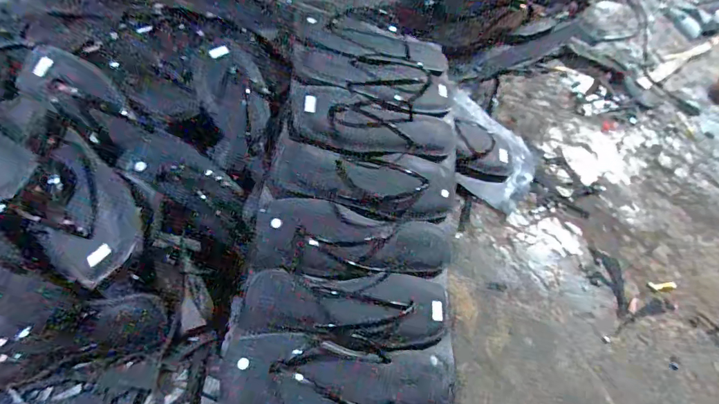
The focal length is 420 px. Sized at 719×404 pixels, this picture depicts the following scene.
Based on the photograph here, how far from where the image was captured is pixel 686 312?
59.4 cm

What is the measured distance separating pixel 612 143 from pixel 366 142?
47.0 centimetres

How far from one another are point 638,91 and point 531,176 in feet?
1.057

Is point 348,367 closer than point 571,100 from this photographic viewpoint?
Yes

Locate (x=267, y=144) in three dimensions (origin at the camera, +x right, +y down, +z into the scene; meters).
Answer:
(-0.127, -0.079, 0.575)

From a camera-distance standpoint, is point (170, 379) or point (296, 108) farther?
point (296, 108)

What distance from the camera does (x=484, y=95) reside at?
30.23 inches

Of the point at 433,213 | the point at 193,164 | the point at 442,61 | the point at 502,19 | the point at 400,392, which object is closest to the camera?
the point at 400,392

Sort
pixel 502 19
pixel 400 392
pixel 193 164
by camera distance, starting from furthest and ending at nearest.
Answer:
pixel 502 19 → pixel 193 164 → pixel 400 392

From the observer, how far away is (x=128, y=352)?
51.4cm

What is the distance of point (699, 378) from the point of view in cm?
55.4

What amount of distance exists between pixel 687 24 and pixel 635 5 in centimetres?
11.6

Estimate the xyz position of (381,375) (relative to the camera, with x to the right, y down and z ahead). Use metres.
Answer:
(0.027, 0.206, 0.493)

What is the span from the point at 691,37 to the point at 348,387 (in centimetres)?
100.4

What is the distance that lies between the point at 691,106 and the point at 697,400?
1.799 feet

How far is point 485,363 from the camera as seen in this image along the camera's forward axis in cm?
53.4

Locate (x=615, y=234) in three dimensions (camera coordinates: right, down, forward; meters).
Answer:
(0.408, 0.051, 0.664)

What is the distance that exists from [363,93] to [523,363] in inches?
16.87

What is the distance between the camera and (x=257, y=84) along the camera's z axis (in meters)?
0.593

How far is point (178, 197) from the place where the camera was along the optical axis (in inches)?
21.09

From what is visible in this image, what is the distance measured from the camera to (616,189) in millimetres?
706

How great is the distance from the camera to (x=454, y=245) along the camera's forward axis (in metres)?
0.612

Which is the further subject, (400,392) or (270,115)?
(270,115)
